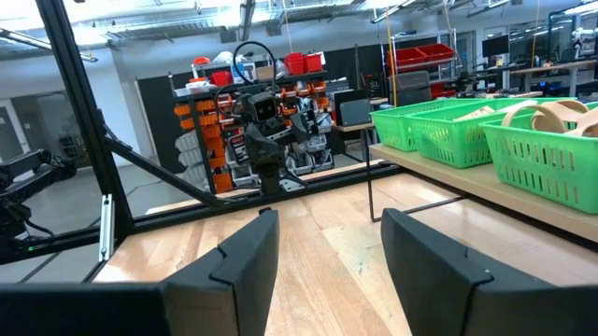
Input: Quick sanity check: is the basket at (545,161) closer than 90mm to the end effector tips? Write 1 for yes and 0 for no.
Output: 0
